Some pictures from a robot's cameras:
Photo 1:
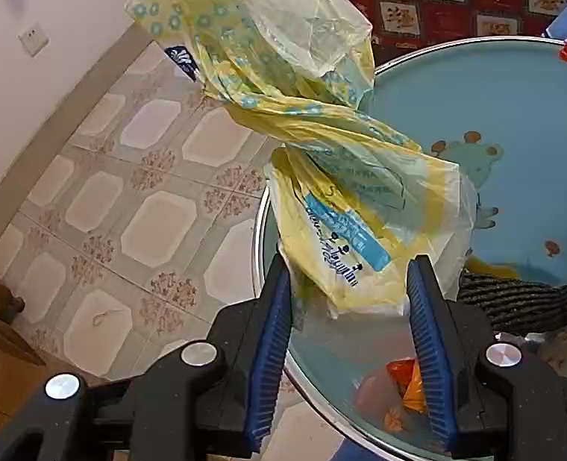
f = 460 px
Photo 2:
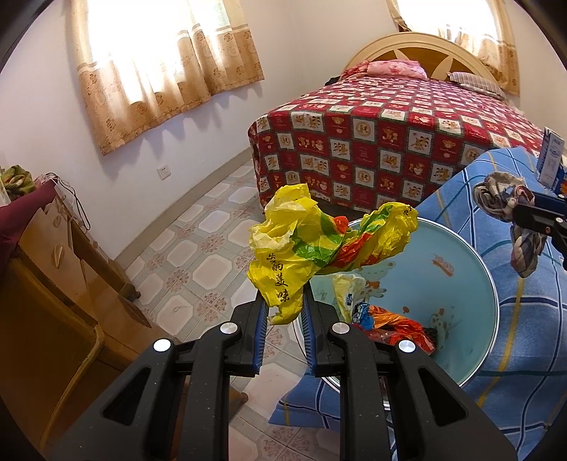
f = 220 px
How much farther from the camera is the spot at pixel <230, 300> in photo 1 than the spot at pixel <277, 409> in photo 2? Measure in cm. 59.1 centimetres
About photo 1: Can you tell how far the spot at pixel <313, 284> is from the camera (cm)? 11.8 centimetres
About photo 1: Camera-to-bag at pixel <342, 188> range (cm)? 13.8 centimetres
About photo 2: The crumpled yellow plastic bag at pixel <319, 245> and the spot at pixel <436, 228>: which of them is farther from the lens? The spot at pixel <436, 228>
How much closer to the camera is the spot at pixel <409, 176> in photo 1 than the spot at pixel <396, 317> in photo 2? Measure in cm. 13.8 centimetres
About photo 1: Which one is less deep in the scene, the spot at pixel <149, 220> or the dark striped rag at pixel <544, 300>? The dark striped rag at pixel <544, 300>
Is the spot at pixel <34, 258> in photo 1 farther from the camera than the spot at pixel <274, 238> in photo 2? Yep
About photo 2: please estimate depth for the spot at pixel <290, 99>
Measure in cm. 224.3 centimetres
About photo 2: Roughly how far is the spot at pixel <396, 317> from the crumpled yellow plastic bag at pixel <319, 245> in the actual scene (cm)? 24.7 centimetres
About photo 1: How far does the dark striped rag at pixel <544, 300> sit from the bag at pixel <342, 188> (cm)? 22.3 centimetres
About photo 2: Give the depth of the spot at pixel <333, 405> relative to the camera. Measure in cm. 27.8 centimetres
